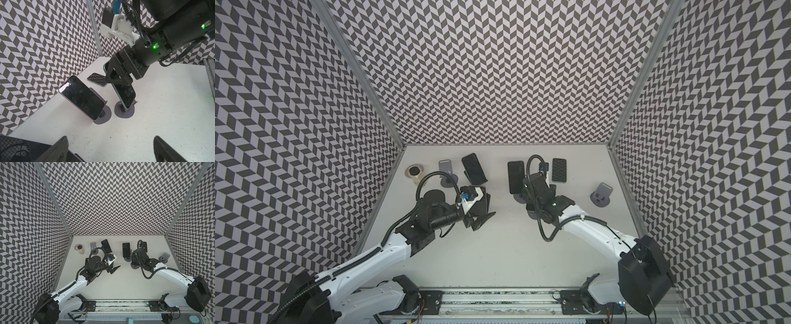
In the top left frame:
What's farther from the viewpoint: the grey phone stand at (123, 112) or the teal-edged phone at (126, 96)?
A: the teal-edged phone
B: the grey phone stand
B
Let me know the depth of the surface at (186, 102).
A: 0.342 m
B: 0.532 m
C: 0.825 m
A
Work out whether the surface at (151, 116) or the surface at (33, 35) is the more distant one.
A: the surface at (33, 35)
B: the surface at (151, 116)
A
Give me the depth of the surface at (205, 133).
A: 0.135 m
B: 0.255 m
B
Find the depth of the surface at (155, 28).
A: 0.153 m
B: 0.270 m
A
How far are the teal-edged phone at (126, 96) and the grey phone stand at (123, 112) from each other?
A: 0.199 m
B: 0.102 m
B
